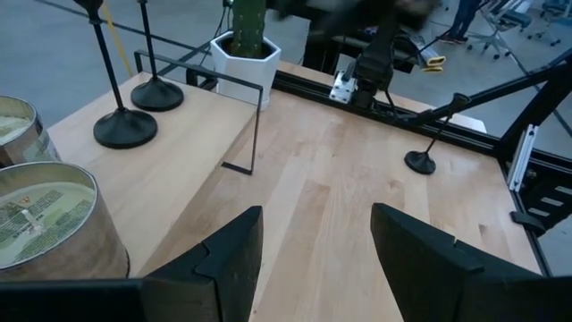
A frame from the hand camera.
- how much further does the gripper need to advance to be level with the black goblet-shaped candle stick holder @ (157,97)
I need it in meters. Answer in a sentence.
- The approach-axis offset between the TCP and the black goblet-shaped candle stick holder @ (157,97) is 0.297 meters.
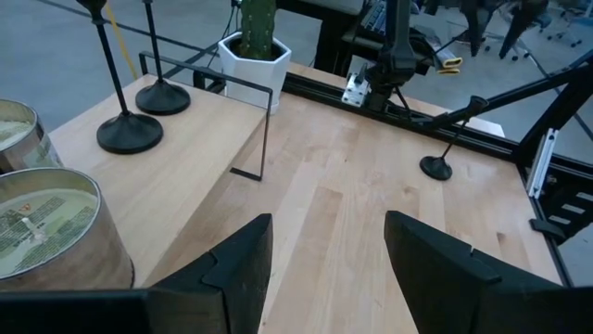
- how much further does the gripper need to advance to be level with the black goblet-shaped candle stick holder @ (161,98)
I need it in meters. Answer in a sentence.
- The approach-axis offset between the TCP and the black goblet-shaped candle stick holder @ (161,98) is 0.297 meters.
